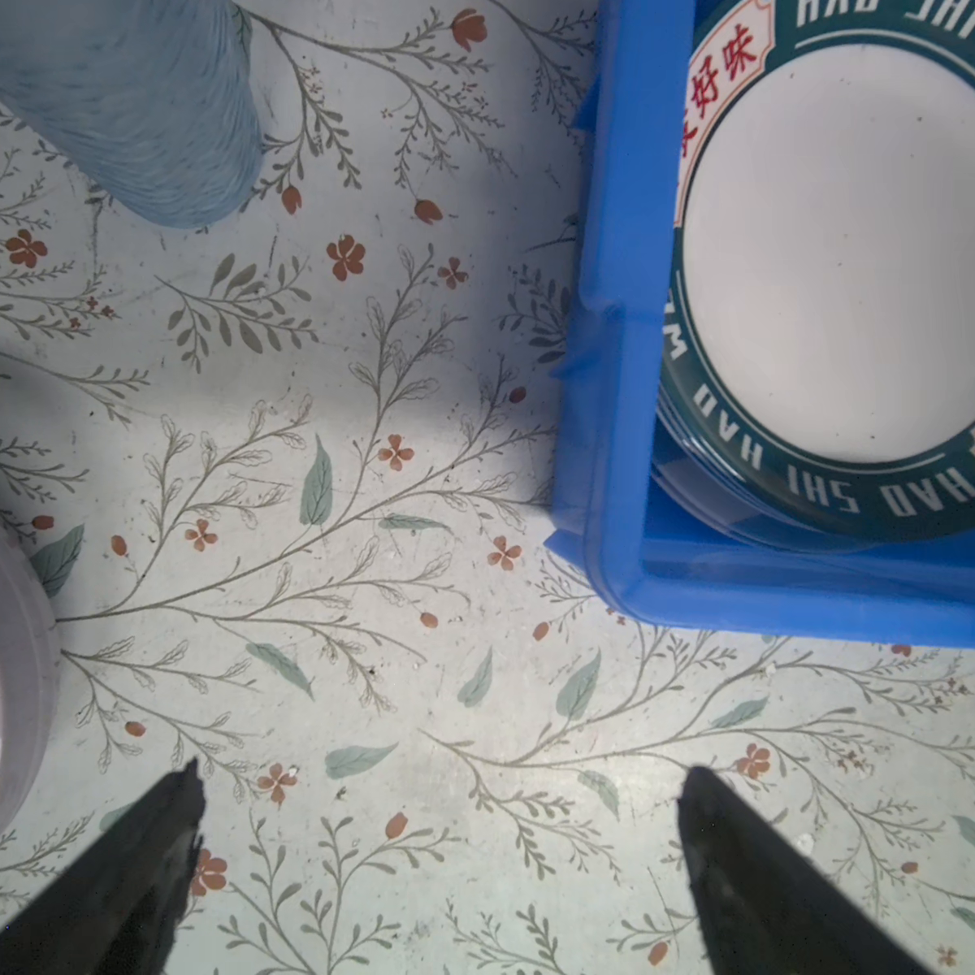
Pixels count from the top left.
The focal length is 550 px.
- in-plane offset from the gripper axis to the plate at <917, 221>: 191 millimetres to the right; 79 millimetres up
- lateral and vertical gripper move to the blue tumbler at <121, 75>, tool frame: 76 millimetres to the left; 112 millimetres up
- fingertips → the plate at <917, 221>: 267 millimetres
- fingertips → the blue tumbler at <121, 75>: 171 millimetres
